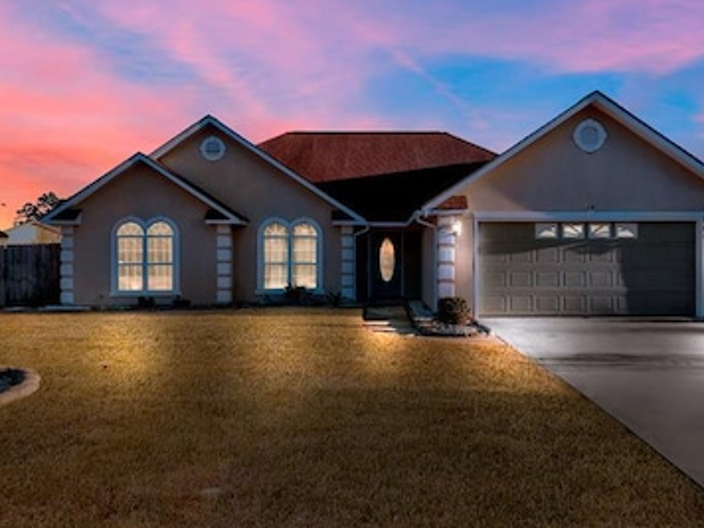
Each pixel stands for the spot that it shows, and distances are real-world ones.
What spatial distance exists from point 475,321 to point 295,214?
8.62 meters

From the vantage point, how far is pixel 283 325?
16074 mm

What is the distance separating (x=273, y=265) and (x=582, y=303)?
10.3 metres

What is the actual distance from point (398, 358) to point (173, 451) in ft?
18.0

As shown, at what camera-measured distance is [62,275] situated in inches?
844

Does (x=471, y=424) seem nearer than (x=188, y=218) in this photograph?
Yes

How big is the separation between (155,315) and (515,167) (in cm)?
1116

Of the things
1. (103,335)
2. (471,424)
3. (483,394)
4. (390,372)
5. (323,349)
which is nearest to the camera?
(471,424)

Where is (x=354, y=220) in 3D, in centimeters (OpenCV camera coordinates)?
(13, -148, 2162)

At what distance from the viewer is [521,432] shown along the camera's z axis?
632 centimetres

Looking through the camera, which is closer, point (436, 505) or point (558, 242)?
point (436, 505)

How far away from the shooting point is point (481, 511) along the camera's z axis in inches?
175

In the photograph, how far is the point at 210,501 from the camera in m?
4.75

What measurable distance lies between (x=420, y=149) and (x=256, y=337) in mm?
15869

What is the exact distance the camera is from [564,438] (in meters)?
6.10

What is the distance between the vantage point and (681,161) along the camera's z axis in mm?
16719

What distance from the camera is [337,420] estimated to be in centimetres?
691

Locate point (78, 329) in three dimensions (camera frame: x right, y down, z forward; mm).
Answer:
(-6575, 1571, 15885)

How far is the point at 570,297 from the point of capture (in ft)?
56.0

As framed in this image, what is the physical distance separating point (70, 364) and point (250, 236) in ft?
38.4

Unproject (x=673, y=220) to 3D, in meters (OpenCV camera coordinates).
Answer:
(8.85, -1.20, 16.97)

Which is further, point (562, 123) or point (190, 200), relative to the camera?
point (190, 200)

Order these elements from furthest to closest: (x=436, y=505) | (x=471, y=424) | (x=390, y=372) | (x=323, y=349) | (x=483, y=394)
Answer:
(x=323, y=349), (x=390, y=372), (x=483, y=394), (x=471, y=424), (x=436, y=505)
